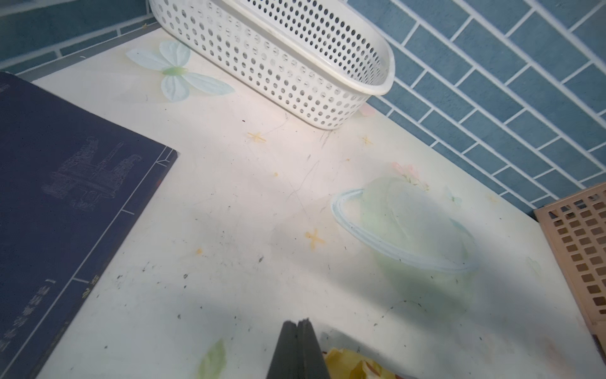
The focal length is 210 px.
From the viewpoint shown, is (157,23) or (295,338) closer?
(295,338)

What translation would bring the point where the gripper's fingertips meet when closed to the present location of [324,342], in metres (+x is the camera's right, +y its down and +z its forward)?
(0.023, 0.063, 0.084)

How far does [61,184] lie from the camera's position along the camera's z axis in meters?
0.153

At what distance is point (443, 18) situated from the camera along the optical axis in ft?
1.135

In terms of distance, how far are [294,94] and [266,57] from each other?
2.03 inches

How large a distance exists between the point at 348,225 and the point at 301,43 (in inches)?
7.91

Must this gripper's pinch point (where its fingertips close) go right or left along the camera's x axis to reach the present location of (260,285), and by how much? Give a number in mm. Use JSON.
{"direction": "left", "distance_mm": 32}

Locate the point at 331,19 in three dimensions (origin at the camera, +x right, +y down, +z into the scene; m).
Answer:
(0.063, -0.310, 0.389)

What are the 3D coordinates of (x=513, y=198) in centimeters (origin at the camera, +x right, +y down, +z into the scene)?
(52.7, -0.3, 51.4)

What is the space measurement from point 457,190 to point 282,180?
1.223 ft

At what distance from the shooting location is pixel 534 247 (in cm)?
43.2

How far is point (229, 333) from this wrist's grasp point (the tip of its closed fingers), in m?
0.089

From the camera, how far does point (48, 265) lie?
0.132 m

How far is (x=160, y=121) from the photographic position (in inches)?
8.65

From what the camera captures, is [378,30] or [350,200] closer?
[350,200]

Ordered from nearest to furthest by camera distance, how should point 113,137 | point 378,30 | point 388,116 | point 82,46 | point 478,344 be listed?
point 113,137
point 478,344
point 82,46
point 378,30
point 388,116

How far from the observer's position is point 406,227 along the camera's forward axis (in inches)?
11.57

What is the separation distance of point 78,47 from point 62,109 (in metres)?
0.170

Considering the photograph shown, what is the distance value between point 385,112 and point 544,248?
1.418 feet

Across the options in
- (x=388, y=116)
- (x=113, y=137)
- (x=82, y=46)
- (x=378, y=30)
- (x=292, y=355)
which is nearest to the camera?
(x=292, y=355)

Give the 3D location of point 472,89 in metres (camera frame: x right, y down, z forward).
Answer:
(0.326, -0.192, 0.395)

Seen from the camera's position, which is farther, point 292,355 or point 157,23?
point 157,23

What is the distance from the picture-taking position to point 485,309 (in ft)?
0.923

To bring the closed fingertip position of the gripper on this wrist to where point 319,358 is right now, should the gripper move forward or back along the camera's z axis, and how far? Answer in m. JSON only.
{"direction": "back", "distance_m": 0.025}

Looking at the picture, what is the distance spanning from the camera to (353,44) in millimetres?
406

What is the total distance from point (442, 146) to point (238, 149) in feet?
1.531

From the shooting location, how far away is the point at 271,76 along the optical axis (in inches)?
10.72
